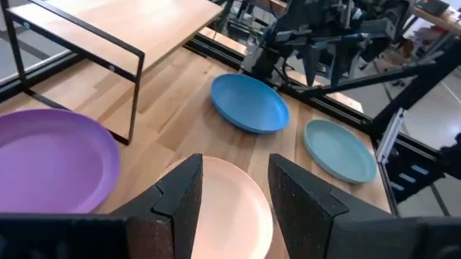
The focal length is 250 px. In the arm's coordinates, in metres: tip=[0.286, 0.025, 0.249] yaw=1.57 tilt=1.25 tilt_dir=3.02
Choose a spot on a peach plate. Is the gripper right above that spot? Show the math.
Peach plate: pixel (230, 205)
Spot straight below the gripper: below the picture
Gap right in the picture ≈ 0.100 m
Gap up in the picture ≈ 0.153 m
Picture right, in the arm's axes = (cos(yaw), sin(yaw)) = (cos(1.57), sin(1.57)) = (0.001, 1.000)
Picture up, in the arm's axes = (-sin(yaw), cos(yaw)) = (-1.000, 0.001)
Move = gap right * picture right + gap up * picture up = 0.100 * (0.001, 1.000) + 0.153 * (-1.000, 0.001) = (-0.153, 0.100) m
Goal = tip + move = (0.286, 0.025) + (-0.153, 0.100) = (0.133, 0.125) m
Length of the move = sqrt((-0.153)^2 + 0.100^2) = 0.183 m
Lined up (within 0.02 m)? 0.183 >= 0.02, so no
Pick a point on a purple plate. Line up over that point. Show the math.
Purple plate: pixel (36, 158)
Spot straight below the gripper: below the picture
Gap right in the picture ≈ -0.191 m
Gap up in the picture ≈ 0.163 m
Picture right, in the arm's axes = (cos(yaw), sin(yaw)) = (cos(1.57), sin(1.57)) = (0.001, 1.000)
Picture up, in the arm's axes = (-sin(yaw), cos(yaw)) = (-1.000, 0.001)
Move = gap right * picture right + gap up * picture up = -0.191 * (0.001, 1.000) + 0.163 * (-1.000, 0.001) = (-0.163, -0.191) m
Goal = tip + move = (0.286, 0.025) + (-0.163, -0.191) = (0.123, -0.166) m
Length of the move = sqrt((-0.163)^2 + (-0.191)^2) = 0.251 m
Lined up before the move (within 0.02 m)? 0.251 >= 0.02, so no
